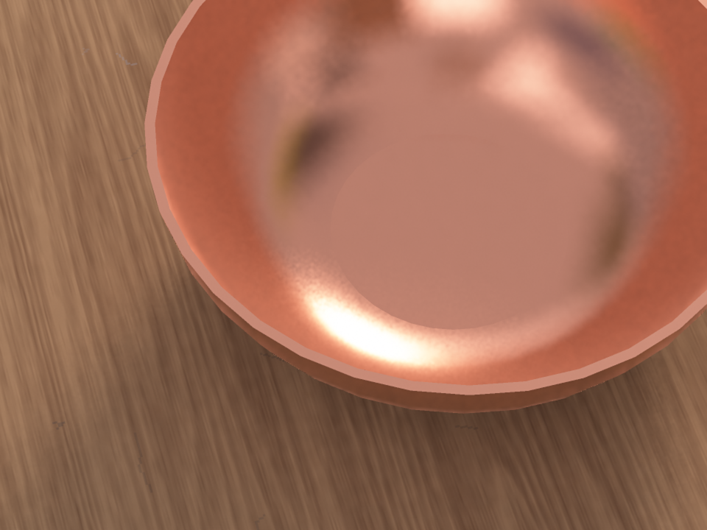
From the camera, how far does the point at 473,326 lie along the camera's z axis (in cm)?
71.9

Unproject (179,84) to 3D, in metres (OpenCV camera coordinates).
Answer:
(-0.051, -0.053, 0.715)

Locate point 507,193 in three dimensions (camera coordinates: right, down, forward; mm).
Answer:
(48, -22, 746)

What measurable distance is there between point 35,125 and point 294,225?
0.302 ft

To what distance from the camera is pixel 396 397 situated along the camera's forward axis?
2.146 ft

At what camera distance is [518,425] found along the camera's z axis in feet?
2.314

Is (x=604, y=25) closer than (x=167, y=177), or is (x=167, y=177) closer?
(x=167, y=177)

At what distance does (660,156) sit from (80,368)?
0.187 meters

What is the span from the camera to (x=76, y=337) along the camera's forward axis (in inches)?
28.32

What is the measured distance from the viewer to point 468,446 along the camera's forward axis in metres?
0.701

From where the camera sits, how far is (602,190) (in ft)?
2.445

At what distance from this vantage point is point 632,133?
2.446ft

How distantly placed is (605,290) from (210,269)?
12.0 cm

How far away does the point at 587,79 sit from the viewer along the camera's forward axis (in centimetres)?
75.5

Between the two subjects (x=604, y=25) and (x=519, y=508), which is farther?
(x=604, y=25)

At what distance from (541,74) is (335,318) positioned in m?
0.108
